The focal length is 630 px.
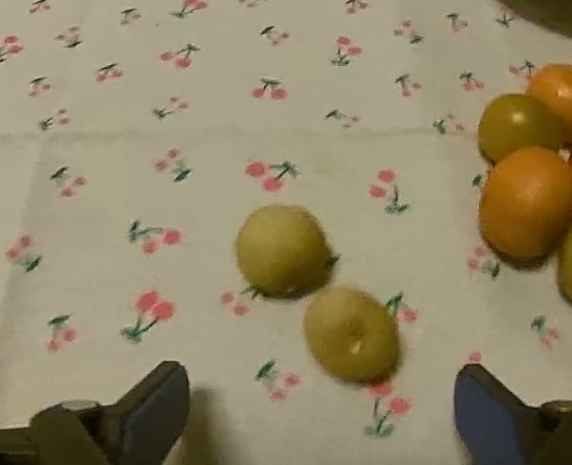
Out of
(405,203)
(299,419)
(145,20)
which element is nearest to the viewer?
(299,419)

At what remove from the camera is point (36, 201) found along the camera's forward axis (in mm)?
218

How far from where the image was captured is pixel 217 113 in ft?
0.806

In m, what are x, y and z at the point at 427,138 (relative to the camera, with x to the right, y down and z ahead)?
(0.055, -0.036, 0.238)

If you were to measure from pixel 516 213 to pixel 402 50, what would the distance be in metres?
0.107

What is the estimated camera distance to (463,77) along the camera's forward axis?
0.261 metres

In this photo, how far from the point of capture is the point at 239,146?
23.6 centimetres

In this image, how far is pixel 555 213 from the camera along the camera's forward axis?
18.9 centimetres

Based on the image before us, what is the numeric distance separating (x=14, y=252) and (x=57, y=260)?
17 millimetres

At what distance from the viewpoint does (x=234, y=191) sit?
0.735 ft

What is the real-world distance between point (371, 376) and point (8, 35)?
227 mm

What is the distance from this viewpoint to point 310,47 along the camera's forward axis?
271 mm

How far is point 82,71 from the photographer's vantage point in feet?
0.846

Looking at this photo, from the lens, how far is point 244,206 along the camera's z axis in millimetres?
220

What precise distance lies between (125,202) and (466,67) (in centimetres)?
15.7

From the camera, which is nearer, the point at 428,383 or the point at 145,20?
the point at 428,383

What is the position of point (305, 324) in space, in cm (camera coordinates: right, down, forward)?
(0.6, 2.7, 18.0)

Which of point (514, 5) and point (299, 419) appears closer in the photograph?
point (299, 419)

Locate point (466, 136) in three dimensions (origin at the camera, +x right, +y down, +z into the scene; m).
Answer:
(0.071, -0.038, 0.240)

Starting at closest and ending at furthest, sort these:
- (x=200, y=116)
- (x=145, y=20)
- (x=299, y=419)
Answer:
(x=299, y=419)
(x=200, y=116)
(x=145, y=20)

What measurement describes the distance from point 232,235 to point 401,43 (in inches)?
4.81

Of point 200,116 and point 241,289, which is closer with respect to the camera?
point 241,289
